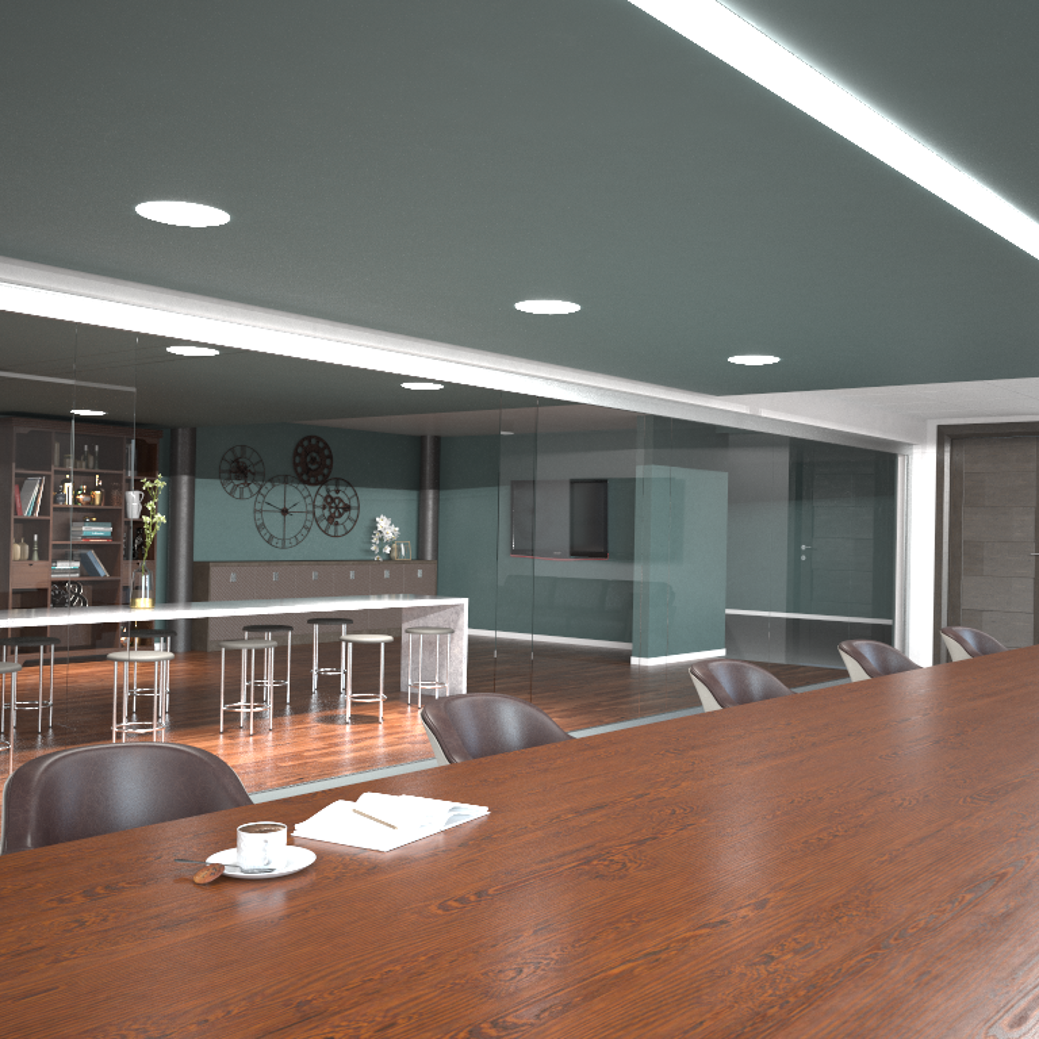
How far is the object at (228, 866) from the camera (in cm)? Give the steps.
Opposite edges: (173, 859), (270, 873)
Real span ~ 13.2 cm
Apparent span = sqrt((270 - 173)**2 + (873 - 859)**2) = 98 px
Focal length ~ 1200 px
Distance = focal length * real span / apparent span = 1200 * 13.2 / 98 = 161.6 cm
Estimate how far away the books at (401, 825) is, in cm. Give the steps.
Opposite edges: (293, 834), (487, 809)
Real span ~ 31.2 cm
Apparent span = sqrt((487 - 293)**2 + (834 - 809)**2) = 196 px
Distance = focal length * real span / apparent span = 1200 * 31.2 / 196 = 191.0 cm
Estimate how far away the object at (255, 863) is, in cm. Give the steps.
Opposite edges: (206, 863), (308, 849)
Real span ~ 14.2 cm
Apparent span = sqrt((308 - 206)**2 + (863 - 849)**2) = 103 px
Distance = focal length * real span / apparent span = 1200 * 14.2 / 103 = 165.4 cm
